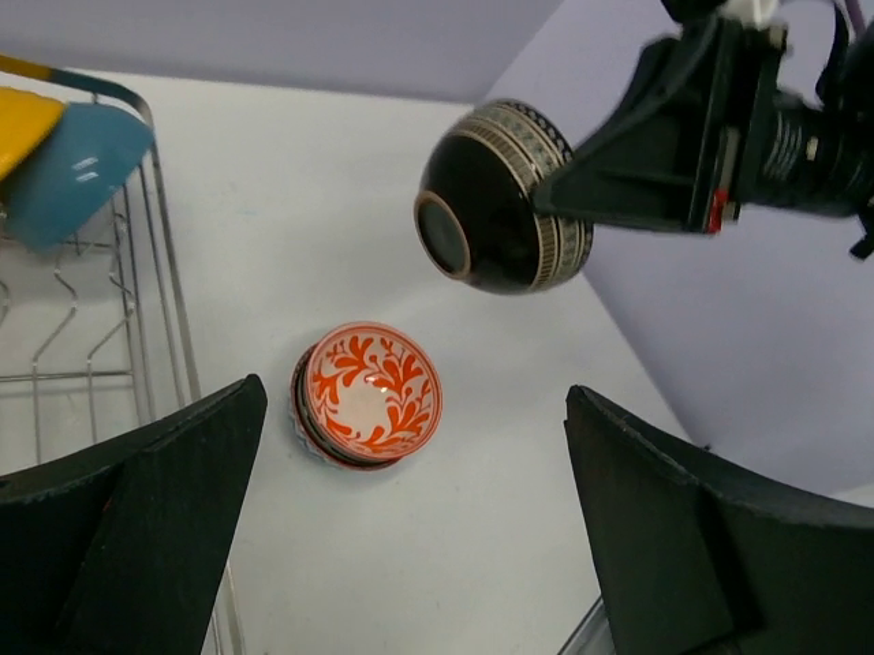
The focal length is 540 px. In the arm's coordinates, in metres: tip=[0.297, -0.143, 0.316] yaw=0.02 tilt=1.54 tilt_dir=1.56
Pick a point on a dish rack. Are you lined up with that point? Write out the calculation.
Dish rack: at (96, 340)
Spot straight below the gripper: (170, 586)
Gap right in the picture ~ -0.101 m
Gap up in the picture ~ 0.157 m
Picture right, in the arm's axes = (cos(yaw), sin(yaw)) = (cos(0.02), sin(0.02)) = (1.000, 0.020)
Picture up, in the arm's axes = (-sin(yaw), cos(yaw)) = (-0.020, 1.000)
Move = gap right * picture right + gap up * picture up = -0.101 * (1.000, 0.020) + 0.157 * (-0.020, 1.000) = (-0.104, 0.155) m
New position = tip + move = (0.297, -0.143) + (-0.104, 0.155) = (0.193, 0.012) m
Length of the move = sqrt((-0.104)**2 + 0.155**2) = 0.187 m
Lined up (within 0.02 m)? 0.187 >= 0.02, so no
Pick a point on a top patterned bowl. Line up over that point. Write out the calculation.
Top patterned bowl: at (374, 395)
Spot straight below the gripper: (170, 586)
Gap right in the picture ~ 0.115 m
Gap up in the picture ~ 0.163 m
Picture right, in the arm's axes = (cos(yaw), sin(yaw)) = (cos(0.02), sin(0.02)) = (1.000, 0.020)
Picture up, in the arm's axes = (-sin(yaw), cos(yaw)) = (-0.020, 1.000)
Move = gap right * picture right + gap up * picture up = 0.115 * (1.000, 0.020) + 0.163 * (-0.020, 1.000) = (0.112, 0.165) m
New position = tip + move = (0.297, -0.143) + (0.112, 0.165) = (0.409, 0.022) m
Length of the move = sqrt(0.112**2 + 0.165**2) = 0.199 m
Lined up to begin with (within 0.02 m)? 0.199 >= 0.02, so no
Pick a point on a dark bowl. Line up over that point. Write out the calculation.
Dark bowl: at (481, 231)
Spot straight below the gripper: (170, 586)
Gap right in the picture ~ 0.054 m
Gap up in the picture ~ 0.127 m
Picture right, in the arm's axes = (cos(yaw), sin(yaw)) = (cos(0.02), sin(0.02)) = (1.000, 0.020)
Picture up, in the arm's axes = (-sin(yaw), cos(yaw)) = (-0.020, 1.000)
Move = gap right * picture right + gap up * picture up = 0.054 * (1.000, 0.020) + 0.127 * (-0.020, 1.000) = (0.051, 0.128) m
New position = tip + move = (0.297, -0.143) + (0.051, 0.128) = (0.348, -0.015) m
Length of the move = sqrt(0.051**2 + 0.128**2) = 0.138 m
Lined up to begin with (within 0.02 m)? 0.138 >= 0.02, so no
